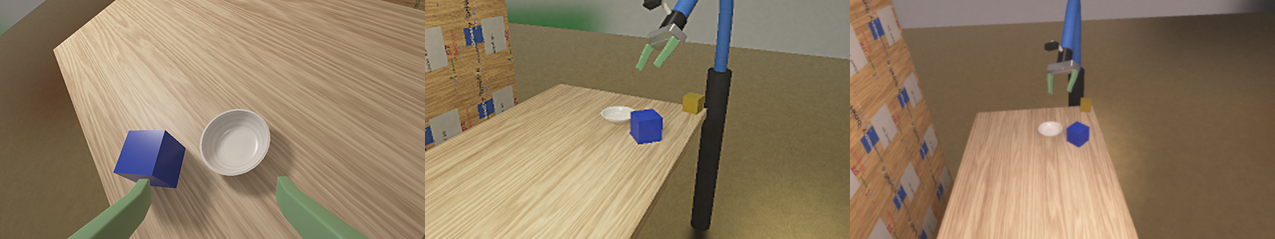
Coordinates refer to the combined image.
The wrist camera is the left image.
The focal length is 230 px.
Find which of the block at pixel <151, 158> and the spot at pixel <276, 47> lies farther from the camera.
The spot at pixel <276, 47>, I'd say.
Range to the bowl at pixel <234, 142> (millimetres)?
Maybe 308 mm.
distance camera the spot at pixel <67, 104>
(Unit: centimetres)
I'd estimate 184.5 cm.
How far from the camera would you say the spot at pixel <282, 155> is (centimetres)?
28.1 cm from the camera.
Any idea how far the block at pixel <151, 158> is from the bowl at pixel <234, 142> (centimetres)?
Best guess: 11.0 cm.
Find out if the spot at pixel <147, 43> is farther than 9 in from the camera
Yes
